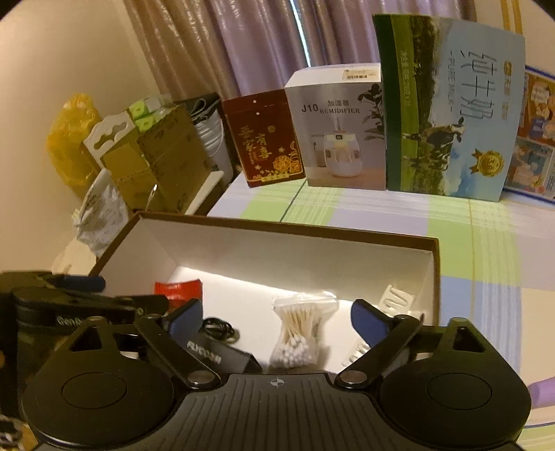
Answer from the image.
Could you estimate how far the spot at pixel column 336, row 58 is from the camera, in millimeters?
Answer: 956 millimeters
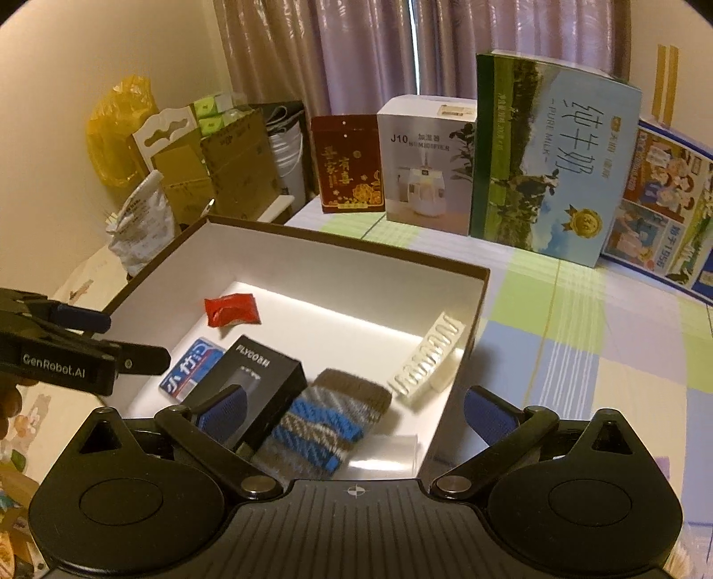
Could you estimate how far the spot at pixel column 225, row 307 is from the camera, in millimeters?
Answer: 382 millimeters
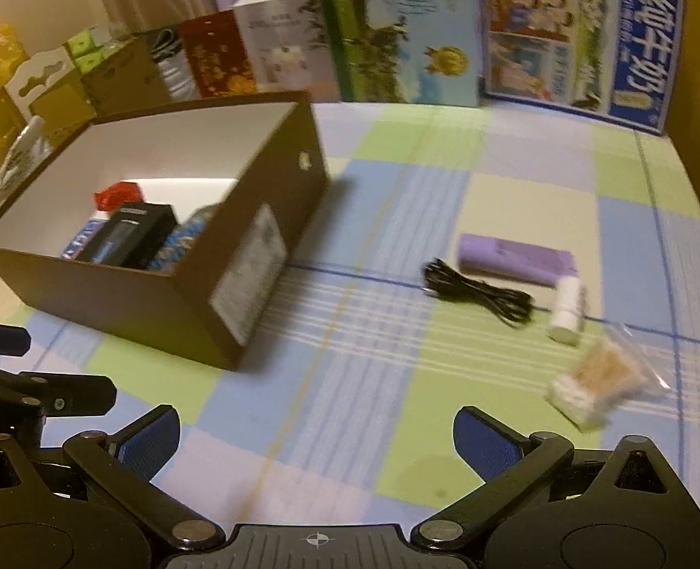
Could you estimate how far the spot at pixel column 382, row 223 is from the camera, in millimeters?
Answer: 411 millimeters
